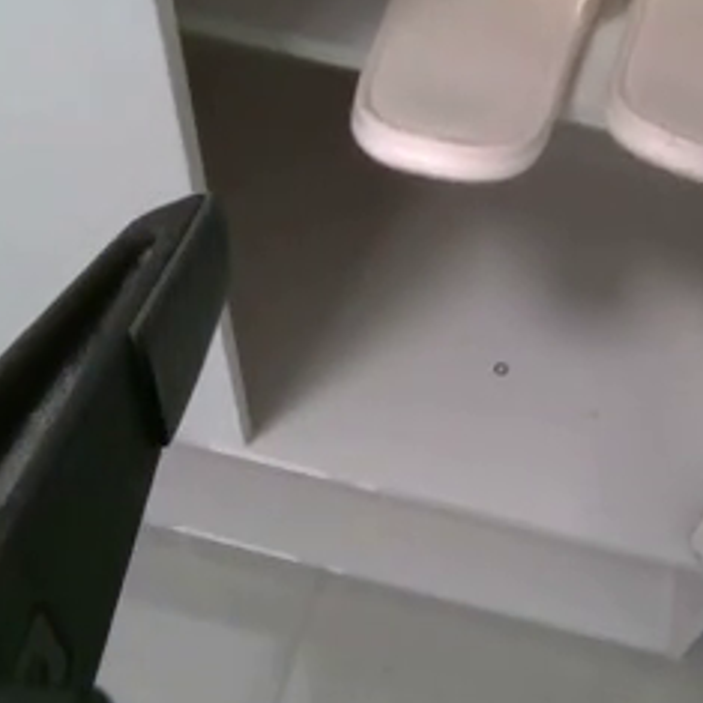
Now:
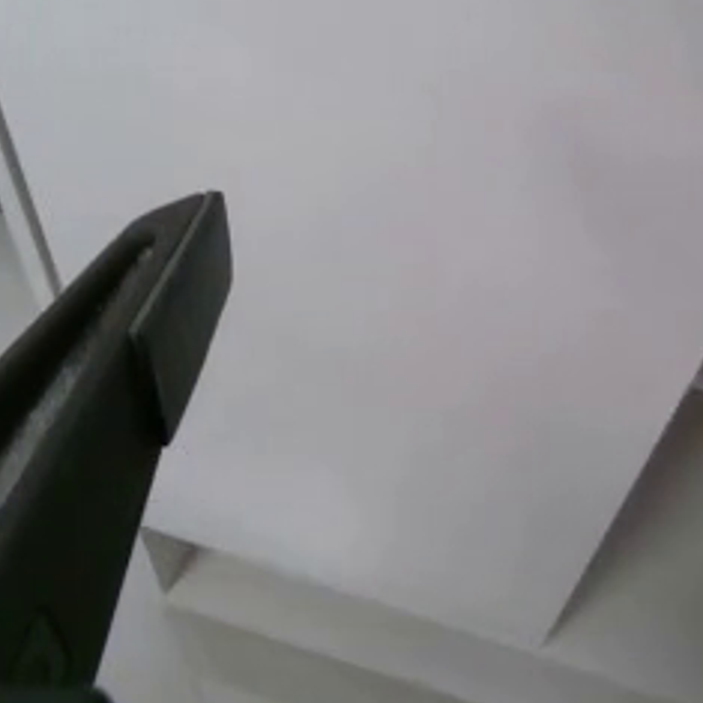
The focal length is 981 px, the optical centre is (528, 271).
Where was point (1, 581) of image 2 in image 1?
on the gripper
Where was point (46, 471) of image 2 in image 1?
on the gripper
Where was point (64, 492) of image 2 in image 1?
on the gripper
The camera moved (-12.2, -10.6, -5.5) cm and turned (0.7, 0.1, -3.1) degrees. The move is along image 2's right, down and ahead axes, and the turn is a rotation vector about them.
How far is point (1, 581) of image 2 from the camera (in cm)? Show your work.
Same point in image 1: it moves with the camera, so can't triangulate
Depth by eye ≈ 6.9 cm
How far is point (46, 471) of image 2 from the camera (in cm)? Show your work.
Same point in image 1: it moves with the camera, so can't triangulate
Depth by eye ≈ 7.7 cm
